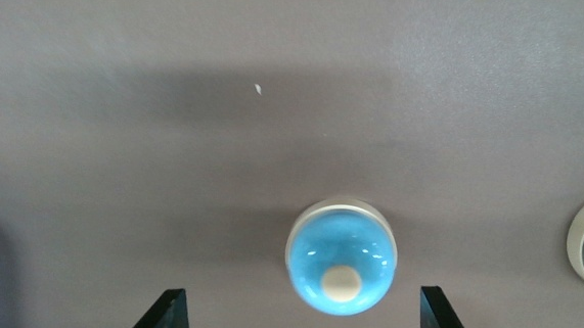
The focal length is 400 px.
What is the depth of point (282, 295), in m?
0.244
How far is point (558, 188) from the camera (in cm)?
22.6
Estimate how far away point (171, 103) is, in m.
0.226
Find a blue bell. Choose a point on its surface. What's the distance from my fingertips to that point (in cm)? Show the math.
Where the fingertips would meet: pixel (303, 294), depth ≈ 16.4 cm
Blue bell: pixel (340, 256), depth ≈ 20.0 cm
Ahead = object depth - fingertip depth = 20.0 - 16.4 = 3.6 cm
Right of the fingertips ≈ 1.6 cm
Down from the fingertips ≈ -0.6 cm
Straight-line distance = sqrt(ahead^2 + right^2 + down^2) = sqrt(3.6^2 + 1.6^2 + (-0.6)^2) = 4.0 cm
